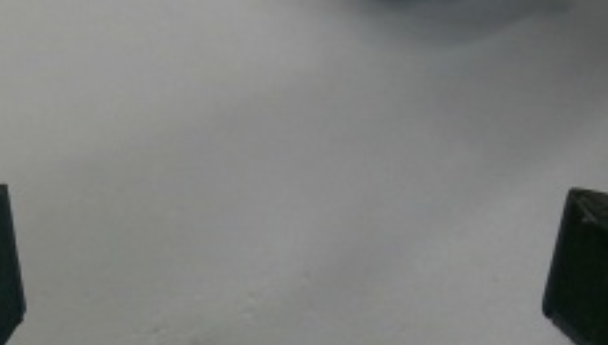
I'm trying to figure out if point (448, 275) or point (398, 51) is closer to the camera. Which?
point (448, 275)
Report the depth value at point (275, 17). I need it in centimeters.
23.1
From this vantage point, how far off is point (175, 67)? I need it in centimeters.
20.7
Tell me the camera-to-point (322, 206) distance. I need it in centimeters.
17.9
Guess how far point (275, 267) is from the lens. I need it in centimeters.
16.4
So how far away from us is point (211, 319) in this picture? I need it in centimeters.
15.1
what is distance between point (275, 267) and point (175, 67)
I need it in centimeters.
8.7
